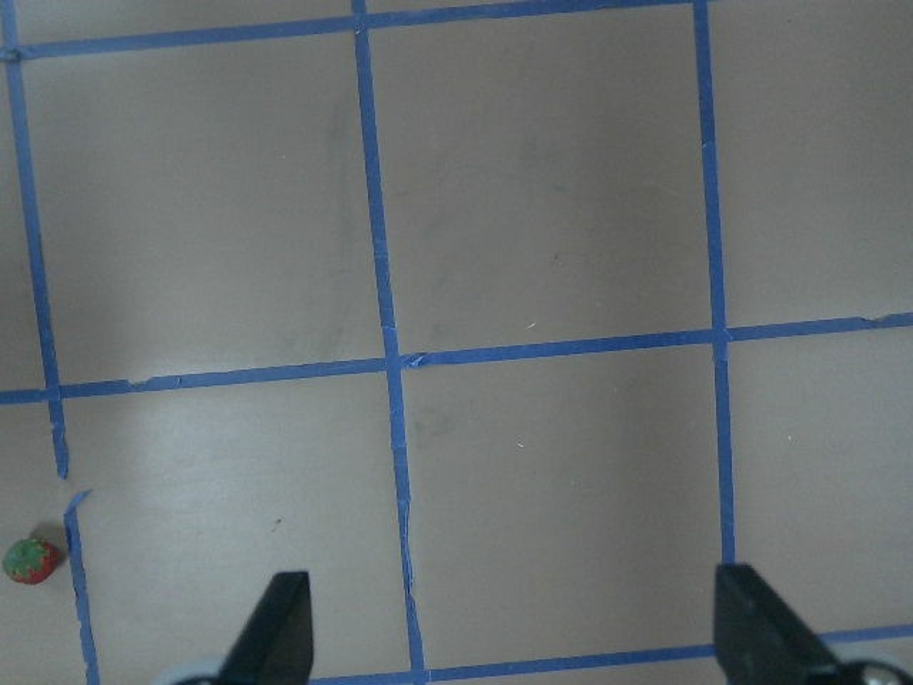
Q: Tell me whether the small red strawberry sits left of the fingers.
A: yes
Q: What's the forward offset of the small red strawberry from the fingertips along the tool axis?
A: approx. 11.2 inches
